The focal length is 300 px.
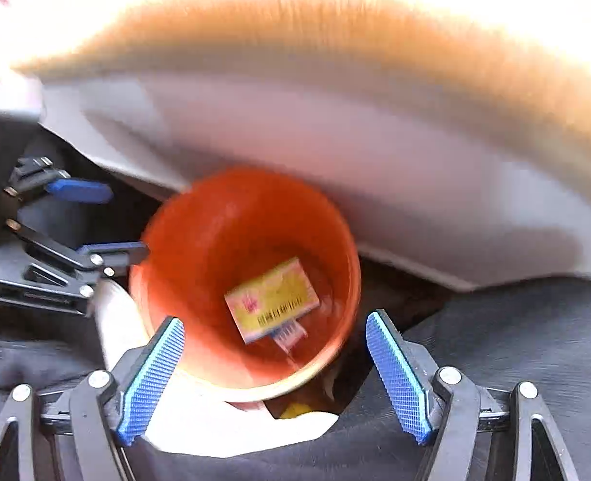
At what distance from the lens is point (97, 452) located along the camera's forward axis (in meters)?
0.042

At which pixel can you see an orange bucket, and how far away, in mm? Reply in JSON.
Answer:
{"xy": [224, 221], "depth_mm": 370}

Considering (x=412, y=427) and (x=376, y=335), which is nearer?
(x=412, y=427)

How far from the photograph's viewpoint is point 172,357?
101 millimetres

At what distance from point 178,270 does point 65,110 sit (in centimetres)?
27.9

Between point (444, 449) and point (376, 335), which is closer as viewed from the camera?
point (444, 449)

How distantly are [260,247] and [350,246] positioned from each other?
182 mm

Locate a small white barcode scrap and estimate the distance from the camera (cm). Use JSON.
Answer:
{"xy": [290, 333], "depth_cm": 37.3}

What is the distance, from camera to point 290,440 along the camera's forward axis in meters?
0.243

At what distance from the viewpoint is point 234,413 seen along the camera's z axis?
0.859 feet

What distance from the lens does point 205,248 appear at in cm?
37.5

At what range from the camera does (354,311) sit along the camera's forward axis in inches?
10.05

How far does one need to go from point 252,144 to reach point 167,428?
11.47 inches

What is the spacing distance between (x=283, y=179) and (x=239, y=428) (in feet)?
0.845

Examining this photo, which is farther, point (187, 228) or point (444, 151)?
point (187, 228)

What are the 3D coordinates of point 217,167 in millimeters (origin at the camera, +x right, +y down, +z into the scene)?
(-92, -86, 335)

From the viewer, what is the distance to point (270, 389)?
0.796 ft

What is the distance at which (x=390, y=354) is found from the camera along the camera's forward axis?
0.093 meters

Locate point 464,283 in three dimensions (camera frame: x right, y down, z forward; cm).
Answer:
(24.5, 6.1, 37.6)
